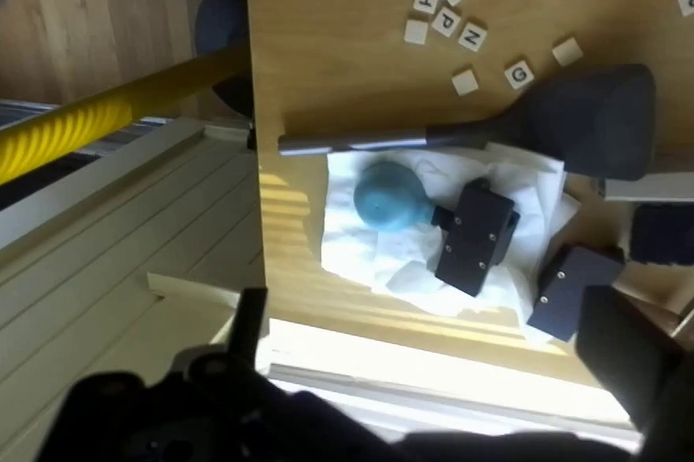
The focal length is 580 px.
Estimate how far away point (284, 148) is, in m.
0.587
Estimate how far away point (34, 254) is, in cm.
97.5
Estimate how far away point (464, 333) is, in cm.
64.9
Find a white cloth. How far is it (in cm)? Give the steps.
Pixel: (387, 262)
Opposite edges: (326, 202), (545, 248)
Size in the image = sqrt((545 - 326)^2 + (248 - 202)^2) = 224 px
Actual size: about 22.0 cm
Distance = focal length * actual size / size in the image = 580 * 22.0 / 224 = 57.0 cm
